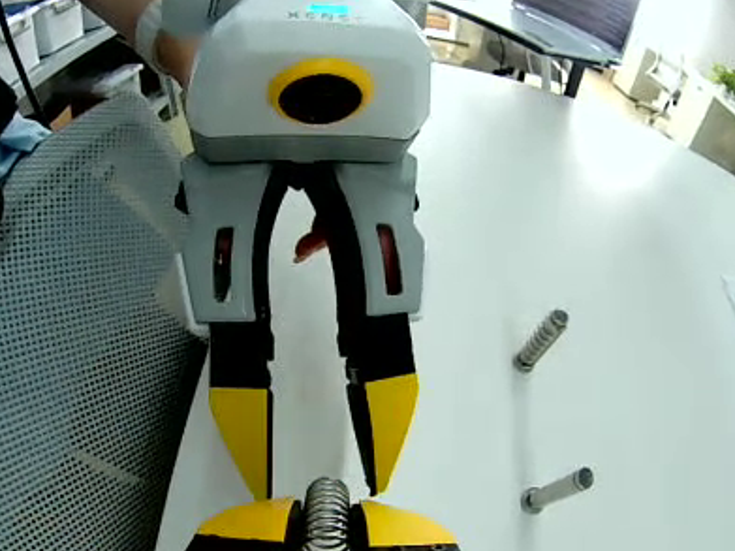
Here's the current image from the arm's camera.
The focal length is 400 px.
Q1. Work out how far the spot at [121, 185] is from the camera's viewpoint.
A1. Its depth is about 8.8 in.

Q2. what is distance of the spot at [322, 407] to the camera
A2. I'd say 9.0 in.

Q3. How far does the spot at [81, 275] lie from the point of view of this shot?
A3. It's about 7.7 in away.

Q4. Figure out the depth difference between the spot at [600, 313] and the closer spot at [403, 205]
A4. That's about 6.2 in.

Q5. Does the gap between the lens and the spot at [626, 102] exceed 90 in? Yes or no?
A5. yes

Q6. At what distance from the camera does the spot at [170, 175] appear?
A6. 10.0 in from the camera.

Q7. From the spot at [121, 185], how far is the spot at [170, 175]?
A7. Just about 1.6 in.

